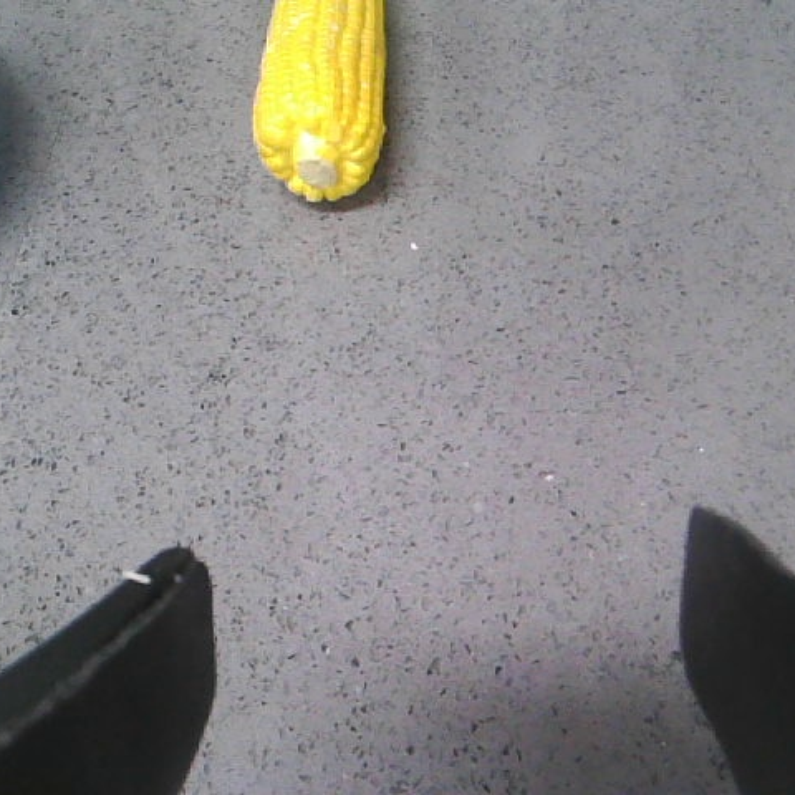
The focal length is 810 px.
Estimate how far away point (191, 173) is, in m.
0.35
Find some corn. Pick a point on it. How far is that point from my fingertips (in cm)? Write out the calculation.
Where the fingertips would meet: pixel (457, 601), depth ≈ 11.7 cm
Corn: pixel (318, 100), depth ≈ 30.5 cm
Forward = object depth − fingertip depth = 30.5 − 11.7 = 18.8 cm
Right of the fingertips ≈ -4.7 cm
Down from the fingertips ≈ -13.5 cm
Distance = √(forward² + right² + down²) = √(18.8² + (-4.7)² + (-13.5)²) = 23.6 cm
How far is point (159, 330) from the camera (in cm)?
30.3
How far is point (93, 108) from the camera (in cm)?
36.7
